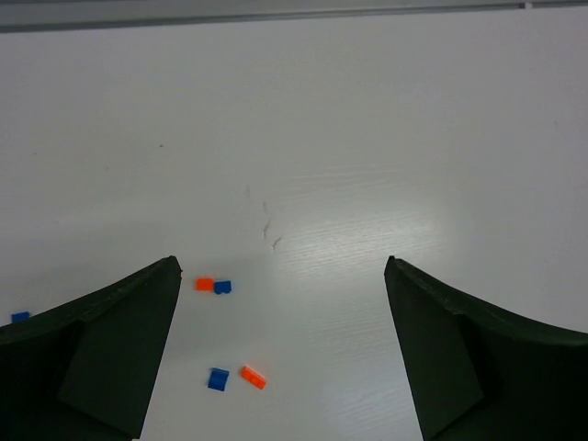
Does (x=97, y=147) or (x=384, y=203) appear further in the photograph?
(x=384, y=203)

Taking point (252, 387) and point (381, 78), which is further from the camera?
point (381, 78)

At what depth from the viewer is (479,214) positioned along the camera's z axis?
39.3cm

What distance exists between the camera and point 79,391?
0.267ft

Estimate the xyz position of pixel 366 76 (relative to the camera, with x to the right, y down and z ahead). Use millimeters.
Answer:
(74, -155, 386)

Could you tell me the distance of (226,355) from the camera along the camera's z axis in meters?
0.34

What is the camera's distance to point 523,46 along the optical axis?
16.71 inches

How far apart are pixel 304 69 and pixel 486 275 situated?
0.964 ft

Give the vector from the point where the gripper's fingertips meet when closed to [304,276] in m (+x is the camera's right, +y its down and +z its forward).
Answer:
(0.014, 0.036, 0.205)

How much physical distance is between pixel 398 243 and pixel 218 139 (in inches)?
8.29

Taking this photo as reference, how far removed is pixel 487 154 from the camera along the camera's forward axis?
1.319 ft

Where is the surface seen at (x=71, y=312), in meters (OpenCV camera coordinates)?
(-0.056, 0.023, 0.089)

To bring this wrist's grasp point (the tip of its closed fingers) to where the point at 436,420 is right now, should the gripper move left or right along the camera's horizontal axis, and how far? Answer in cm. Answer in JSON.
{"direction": "right", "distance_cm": 4.5}

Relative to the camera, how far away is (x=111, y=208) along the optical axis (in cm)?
33.0

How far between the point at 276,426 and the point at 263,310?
11.0cm

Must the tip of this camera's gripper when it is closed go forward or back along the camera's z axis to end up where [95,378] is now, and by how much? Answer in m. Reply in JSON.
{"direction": "back", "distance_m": 0.061}

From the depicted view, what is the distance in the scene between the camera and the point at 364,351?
1.174 feet

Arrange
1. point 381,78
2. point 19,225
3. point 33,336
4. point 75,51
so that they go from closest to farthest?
1. point 33,336
2. point 19,225
3. point 75,51
4. point 381,78

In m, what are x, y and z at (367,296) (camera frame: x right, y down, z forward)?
(0.071, 0.076, 0.363)

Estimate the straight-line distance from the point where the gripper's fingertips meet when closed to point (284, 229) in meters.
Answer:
0.21

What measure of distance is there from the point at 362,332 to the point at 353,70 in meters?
0.27

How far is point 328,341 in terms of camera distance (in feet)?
1.16

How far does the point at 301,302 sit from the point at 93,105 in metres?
0.27

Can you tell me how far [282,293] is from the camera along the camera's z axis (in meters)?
0.35

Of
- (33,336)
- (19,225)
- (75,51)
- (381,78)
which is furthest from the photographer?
(381,78)

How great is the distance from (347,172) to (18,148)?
30.7 centimetres

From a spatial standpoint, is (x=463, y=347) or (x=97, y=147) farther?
(x=97, y=147)
